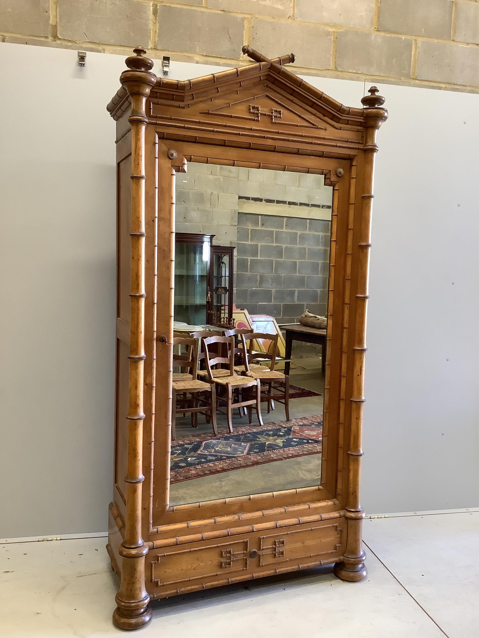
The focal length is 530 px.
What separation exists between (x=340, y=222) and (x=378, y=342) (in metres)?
0.89

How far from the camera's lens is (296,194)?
2199 millimetres

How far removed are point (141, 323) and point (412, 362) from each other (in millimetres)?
1664

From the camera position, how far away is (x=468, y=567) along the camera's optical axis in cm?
251

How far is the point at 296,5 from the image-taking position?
2.86 meters

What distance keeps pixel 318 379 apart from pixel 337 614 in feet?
3.07

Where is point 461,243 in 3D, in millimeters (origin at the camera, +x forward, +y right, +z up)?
(2975, 1243, 424)

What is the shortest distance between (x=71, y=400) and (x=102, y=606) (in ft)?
3.00

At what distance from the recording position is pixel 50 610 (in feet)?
6.86

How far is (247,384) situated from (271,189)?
82 cm

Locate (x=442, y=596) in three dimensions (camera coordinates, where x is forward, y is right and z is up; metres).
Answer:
(2.28, 0.87, -1.19)

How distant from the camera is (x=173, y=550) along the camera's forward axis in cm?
209

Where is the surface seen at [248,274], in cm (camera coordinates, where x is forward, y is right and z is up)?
(220, 4, 18)

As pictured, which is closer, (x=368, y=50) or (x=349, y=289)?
(x=349, y=289)

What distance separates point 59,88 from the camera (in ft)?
7.98

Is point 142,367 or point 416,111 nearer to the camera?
point 142,367

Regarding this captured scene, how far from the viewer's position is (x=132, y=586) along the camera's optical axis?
2.01m

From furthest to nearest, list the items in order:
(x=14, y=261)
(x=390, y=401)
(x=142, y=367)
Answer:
(x=390, y=401) → (x=14, y=261) → (x=142, y=367)

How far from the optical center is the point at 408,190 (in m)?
2.87

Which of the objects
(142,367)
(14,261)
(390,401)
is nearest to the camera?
(142,367)

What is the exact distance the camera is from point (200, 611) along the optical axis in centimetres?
213

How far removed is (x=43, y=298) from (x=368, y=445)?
1860 millimetres
